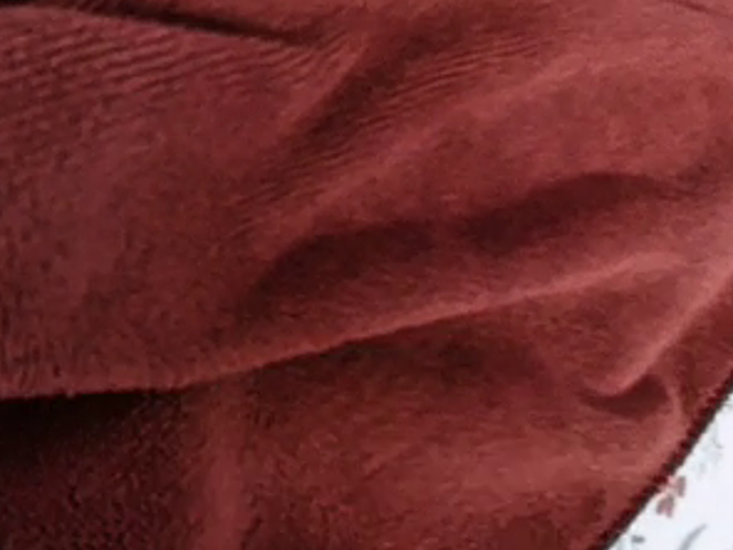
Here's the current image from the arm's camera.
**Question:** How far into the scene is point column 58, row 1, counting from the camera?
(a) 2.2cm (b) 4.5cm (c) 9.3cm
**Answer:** (c) 9.3cm

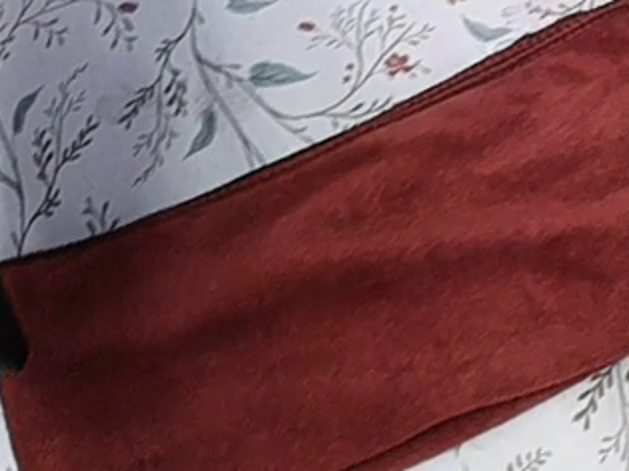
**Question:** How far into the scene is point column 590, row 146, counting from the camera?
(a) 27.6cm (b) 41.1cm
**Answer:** (a) 27.6cm

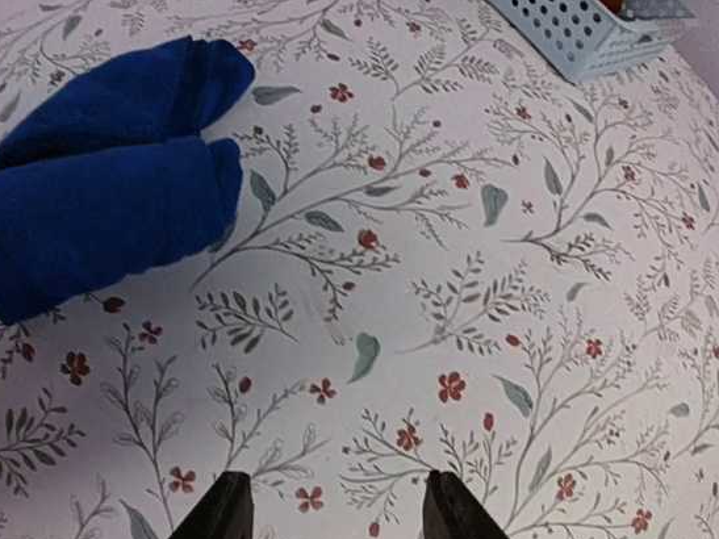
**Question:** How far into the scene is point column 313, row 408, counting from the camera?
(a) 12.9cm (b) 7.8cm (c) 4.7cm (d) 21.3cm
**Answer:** (d) 21.3cm

